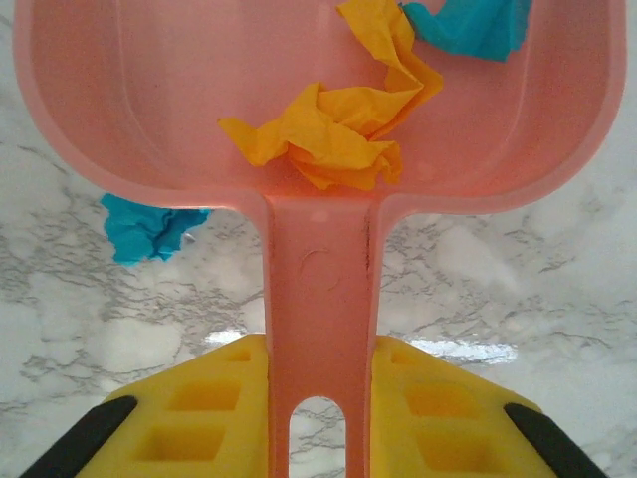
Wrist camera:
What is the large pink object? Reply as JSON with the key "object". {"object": "dustpan"}
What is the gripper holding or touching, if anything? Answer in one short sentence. The gripper is holding the handle of the dustpan.
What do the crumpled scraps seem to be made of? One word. Paper
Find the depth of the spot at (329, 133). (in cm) 10.4 cm.
